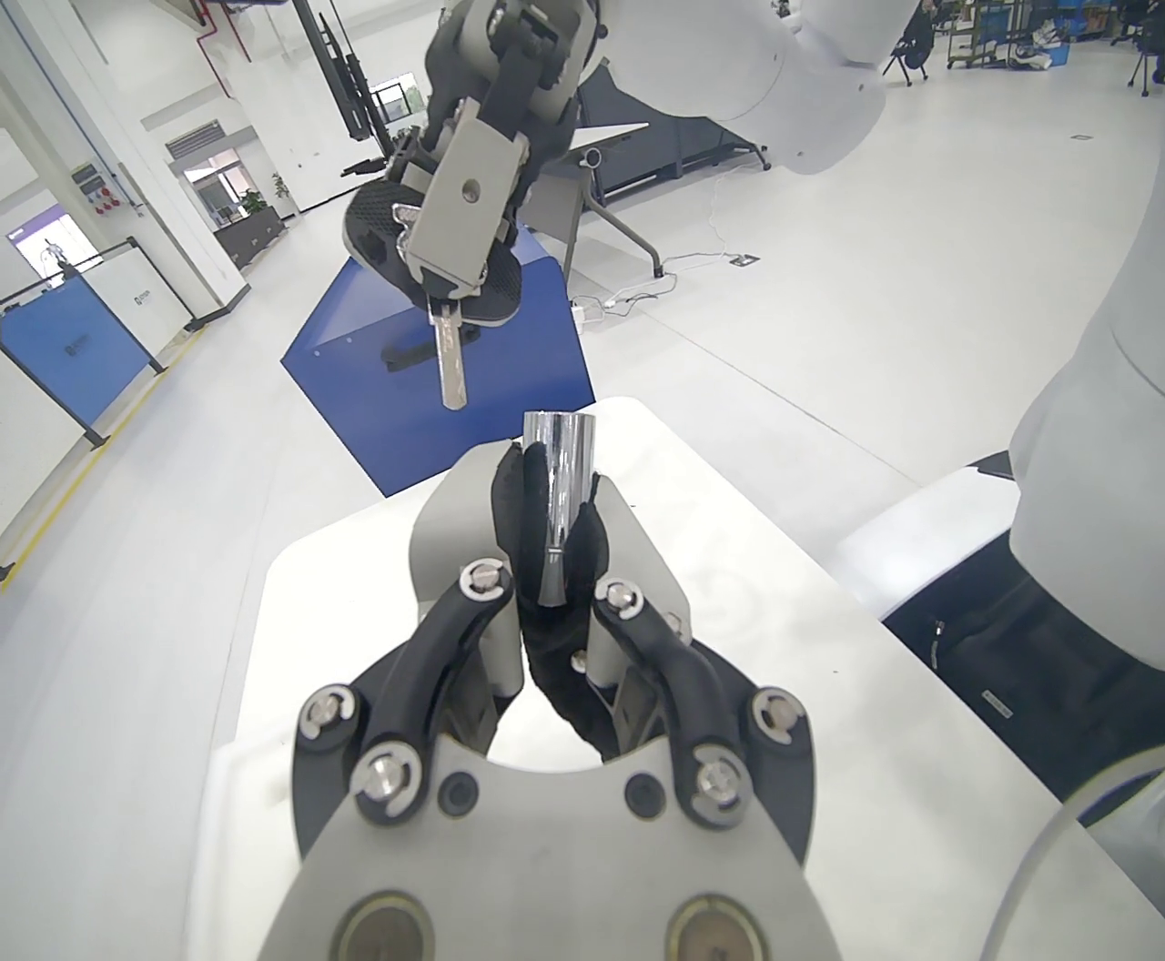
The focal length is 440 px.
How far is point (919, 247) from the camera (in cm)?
196.2
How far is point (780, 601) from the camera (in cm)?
38.1
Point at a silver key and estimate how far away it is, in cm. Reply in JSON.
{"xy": [442, 315], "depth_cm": 13.3}
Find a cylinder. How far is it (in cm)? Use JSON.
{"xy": [560, 439], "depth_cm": 11.8}
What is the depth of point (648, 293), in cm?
239.1
